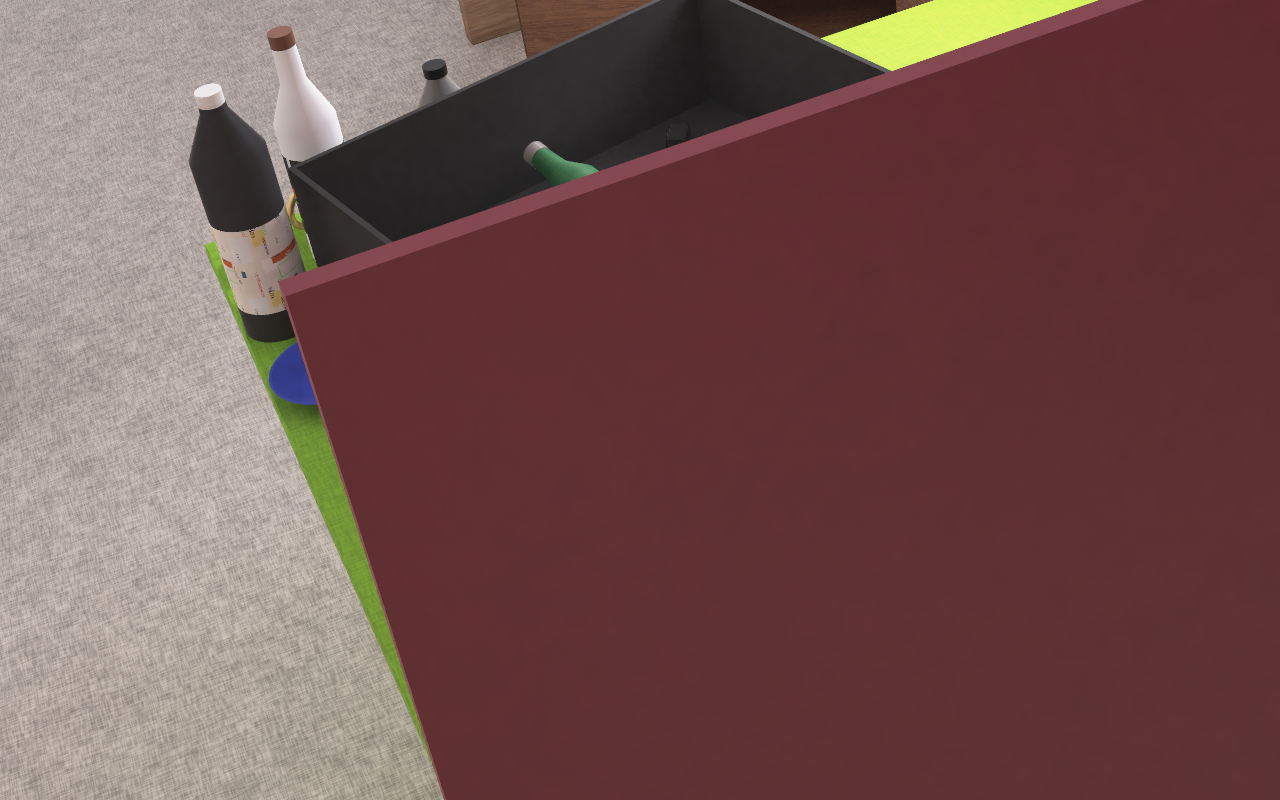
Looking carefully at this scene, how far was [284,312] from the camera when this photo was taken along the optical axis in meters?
2.171

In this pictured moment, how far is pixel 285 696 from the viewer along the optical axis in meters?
2.804

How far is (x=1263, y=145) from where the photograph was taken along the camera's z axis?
1.442 m

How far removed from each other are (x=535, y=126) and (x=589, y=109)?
82mm

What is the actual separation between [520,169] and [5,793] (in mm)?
1223

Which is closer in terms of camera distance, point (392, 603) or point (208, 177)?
point (392, 603)

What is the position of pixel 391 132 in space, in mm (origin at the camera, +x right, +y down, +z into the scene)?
(-296, -319, 2224)

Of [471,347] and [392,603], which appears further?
[392,603]

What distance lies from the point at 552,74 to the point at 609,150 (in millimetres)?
148

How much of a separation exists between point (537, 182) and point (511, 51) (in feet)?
6.800

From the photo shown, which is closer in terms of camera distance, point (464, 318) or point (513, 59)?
point (464, 318)

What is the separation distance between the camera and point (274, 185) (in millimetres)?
2102

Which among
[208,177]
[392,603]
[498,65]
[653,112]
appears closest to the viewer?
[392,603]

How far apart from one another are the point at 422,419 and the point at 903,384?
38.5 cm

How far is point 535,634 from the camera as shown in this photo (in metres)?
1.417

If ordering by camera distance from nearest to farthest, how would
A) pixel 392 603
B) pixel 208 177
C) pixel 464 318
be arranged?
pixel 464 318
pixel 392 603
pixel 208 177

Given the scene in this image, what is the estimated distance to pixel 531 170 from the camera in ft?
7.783

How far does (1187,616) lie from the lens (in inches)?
67.91

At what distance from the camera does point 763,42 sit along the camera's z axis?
232.5cm

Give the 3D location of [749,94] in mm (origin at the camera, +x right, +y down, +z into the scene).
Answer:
(141, -395, 2409)

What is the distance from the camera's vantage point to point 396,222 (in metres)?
2.285

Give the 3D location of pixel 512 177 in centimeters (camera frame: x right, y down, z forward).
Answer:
(-16.1, -28.1, 235.9)

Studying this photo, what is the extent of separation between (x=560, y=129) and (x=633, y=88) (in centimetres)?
11.7
